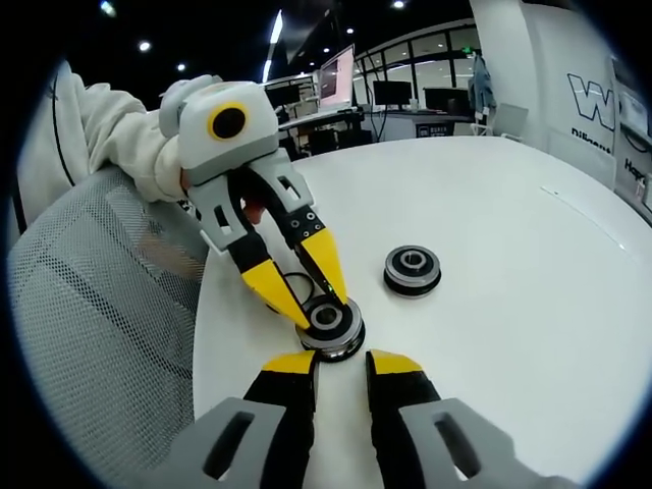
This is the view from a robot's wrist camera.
**Question:** Which is the far one, the point at column 220, row 286 or the wheel located at column 328, row 322?
[A] the wheel located at column 328, row 322 [B] the point at column 220, row 286
**Answer:** B

**Question:** Compute the depth of the point at column 268, row 133 in camera coordinates.
[A] 3.3 cm [B] 11.9 cm [C] 7.7 cm [D] 5.0 cm
**Answer:** B

**Question:** Determine whether the point at column 454, row 322 is located at a distance greater than 24 cm from the camera.
[A] Yes [B] No
**Answer:** B

